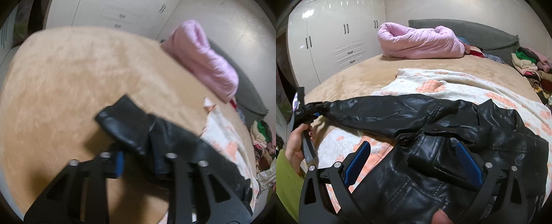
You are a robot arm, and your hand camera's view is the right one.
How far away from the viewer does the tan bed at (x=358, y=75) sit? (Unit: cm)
Close to 65.2 cm.
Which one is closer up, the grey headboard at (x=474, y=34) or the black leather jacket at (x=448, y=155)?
The black leather jacket, by the look of it.
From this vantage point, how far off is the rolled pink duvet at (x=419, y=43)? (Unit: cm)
It's roughly 75.2 cm from the lens.
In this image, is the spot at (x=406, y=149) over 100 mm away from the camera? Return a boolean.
true
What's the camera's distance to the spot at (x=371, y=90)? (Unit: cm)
44.1 cm or so.
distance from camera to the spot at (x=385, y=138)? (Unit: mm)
Approximately 238 mm.
